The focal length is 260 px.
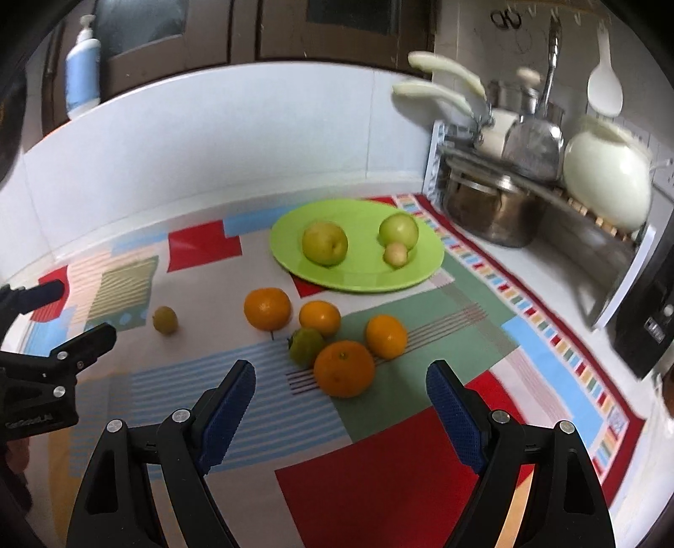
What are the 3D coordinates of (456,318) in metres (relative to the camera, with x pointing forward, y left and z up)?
(0.243, -0.116, -0.029)

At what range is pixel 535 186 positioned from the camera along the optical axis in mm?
259

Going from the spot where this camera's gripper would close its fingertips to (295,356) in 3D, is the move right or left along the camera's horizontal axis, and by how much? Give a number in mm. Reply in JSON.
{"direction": "left", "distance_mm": 35}

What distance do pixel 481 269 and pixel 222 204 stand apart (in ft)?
1.239

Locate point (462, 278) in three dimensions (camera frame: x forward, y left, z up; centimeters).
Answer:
(29.6, -15.1, 1.5)

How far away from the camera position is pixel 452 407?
8.1 centimetres

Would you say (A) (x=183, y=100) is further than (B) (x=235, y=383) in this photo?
Yes

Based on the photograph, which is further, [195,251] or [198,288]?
[195,251]

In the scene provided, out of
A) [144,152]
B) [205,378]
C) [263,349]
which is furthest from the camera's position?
[144,152]

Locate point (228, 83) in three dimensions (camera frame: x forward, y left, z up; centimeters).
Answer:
(24.0, 15.1, 27.6)

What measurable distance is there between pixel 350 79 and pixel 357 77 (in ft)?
0.039

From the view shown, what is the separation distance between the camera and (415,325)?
9.27 inches

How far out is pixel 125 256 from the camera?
11.04 inches

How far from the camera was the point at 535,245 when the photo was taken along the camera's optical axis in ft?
1.298

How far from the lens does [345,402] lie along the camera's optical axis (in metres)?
0.176

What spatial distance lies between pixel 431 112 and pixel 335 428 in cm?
51.6

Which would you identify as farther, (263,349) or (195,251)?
(195,251)

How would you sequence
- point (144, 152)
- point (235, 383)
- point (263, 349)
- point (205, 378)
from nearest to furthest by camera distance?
1. point (235, 383)
2. point (205, 378)
3. point (263, 349)
4. point (144, 152)

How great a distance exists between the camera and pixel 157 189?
287mm

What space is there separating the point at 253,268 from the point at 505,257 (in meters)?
0.365

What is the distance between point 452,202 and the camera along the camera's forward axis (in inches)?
15.84

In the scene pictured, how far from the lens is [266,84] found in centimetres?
26.4

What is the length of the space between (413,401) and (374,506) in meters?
0.084

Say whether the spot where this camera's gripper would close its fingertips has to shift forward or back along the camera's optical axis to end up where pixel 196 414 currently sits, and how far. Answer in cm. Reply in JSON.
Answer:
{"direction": "back", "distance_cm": 6.1}

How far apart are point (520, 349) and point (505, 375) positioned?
4.3cm

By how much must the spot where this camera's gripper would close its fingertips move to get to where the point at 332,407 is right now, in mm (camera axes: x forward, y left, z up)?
(43, 7, -48)

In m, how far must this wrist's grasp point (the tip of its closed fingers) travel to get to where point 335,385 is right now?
0.043
